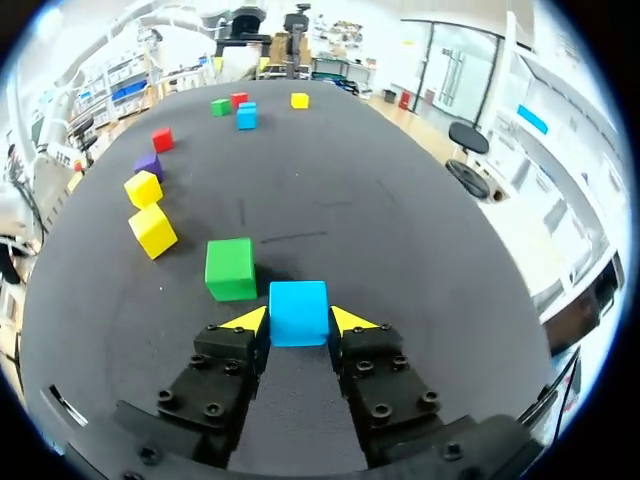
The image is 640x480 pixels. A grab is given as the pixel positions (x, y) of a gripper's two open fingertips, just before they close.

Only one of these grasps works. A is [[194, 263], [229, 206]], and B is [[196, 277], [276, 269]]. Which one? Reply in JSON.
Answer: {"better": "B", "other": "misses"}

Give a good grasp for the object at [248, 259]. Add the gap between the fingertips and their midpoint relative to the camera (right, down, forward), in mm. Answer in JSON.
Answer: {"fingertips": [[200, 279], [272, 273]], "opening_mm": 53, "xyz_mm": [-50, 32, 143]}

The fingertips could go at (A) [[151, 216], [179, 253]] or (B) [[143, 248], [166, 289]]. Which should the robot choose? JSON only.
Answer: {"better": "A", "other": "finger_hits_object"}

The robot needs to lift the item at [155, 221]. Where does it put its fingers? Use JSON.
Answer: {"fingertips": [[127, 266], [189, 212]]}

